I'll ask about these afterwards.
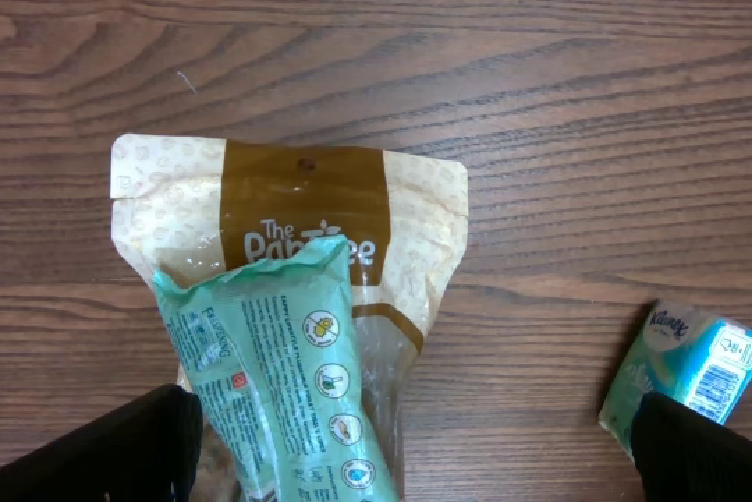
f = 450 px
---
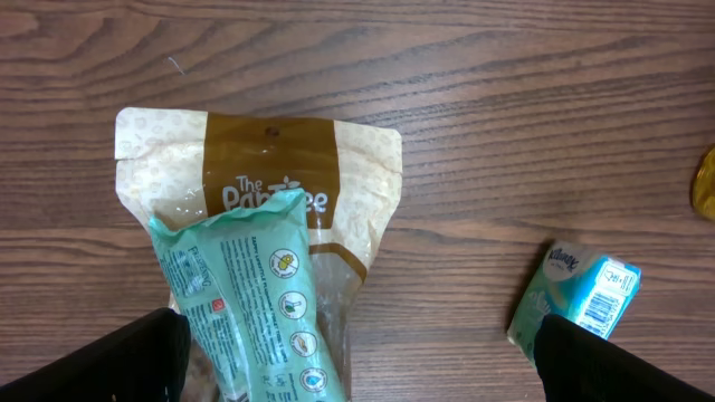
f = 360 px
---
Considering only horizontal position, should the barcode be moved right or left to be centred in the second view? left
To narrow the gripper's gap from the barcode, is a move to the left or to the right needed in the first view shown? right
